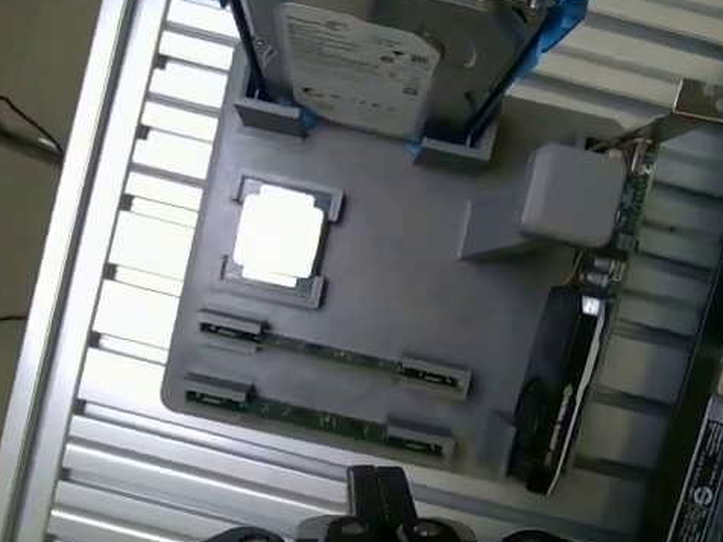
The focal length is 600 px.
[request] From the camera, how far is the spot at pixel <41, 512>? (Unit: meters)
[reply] About 0.323 meters
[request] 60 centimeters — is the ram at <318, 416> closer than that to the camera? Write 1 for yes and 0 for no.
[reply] 1
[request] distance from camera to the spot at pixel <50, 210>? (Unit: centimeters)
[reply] About 118.8 centimeters
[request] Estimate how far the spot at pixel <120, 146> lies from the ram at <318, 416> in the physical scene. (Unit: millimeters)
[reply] About 186 millimeters
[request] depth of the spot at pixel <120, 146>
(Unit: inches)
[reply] About 13.1 inches
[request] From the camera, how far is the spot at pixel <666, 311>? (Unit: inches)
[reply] About 13.4 inches
